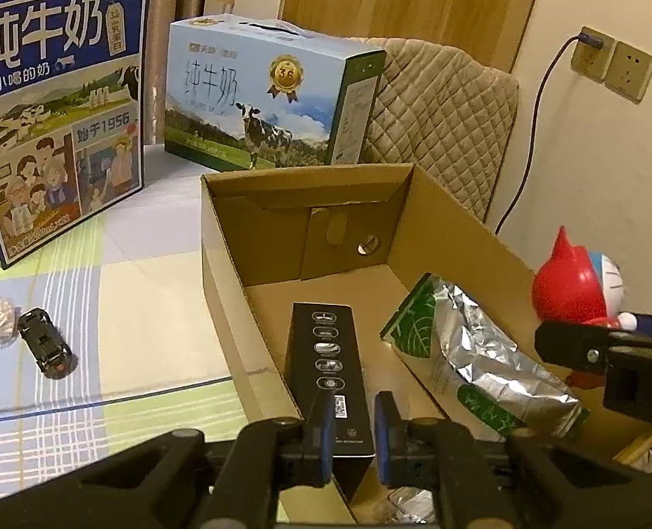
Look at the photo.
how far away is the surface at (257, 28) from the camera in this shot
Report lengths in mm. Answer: 538
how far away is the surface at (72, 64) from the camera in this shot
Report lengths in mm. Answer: 382
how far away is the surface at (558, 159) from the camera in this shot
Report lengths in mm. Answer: 782
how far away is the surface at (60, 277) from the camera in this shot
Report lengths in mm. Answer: 421
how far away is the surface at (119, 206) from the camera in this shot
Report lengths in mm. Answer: 534
